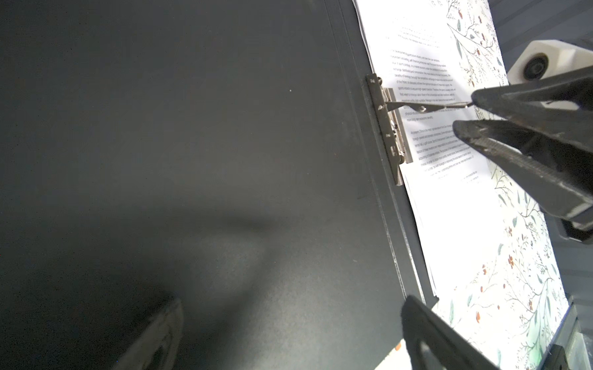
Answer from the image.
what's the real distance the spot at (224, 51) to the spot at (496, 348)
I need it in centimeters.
38.9 cm
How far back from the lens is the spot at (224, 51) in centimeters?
12.4 cm
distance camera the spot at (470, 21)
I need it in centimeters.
43.5 cm
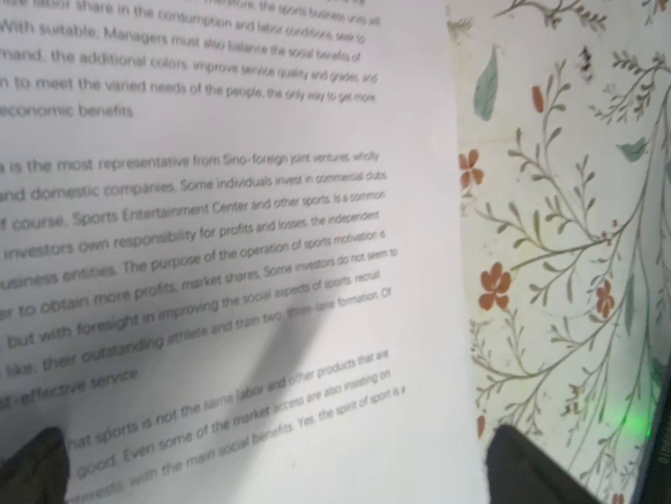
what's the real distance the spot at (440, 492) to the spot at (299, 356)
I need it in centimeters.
7.8 cm
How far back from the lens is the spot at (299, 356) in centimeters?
13.5 cm
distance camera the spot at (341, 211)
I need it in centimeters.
14.3 cm
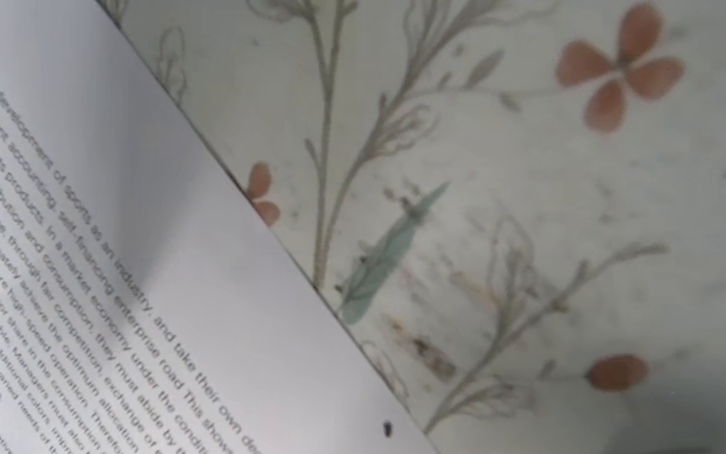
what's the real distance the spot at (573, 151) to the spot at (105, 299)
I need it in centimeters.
10.1 cm
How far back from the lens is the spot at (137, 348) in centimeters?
11.6 cm
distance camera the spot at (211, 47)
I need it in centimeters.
9.7 cm
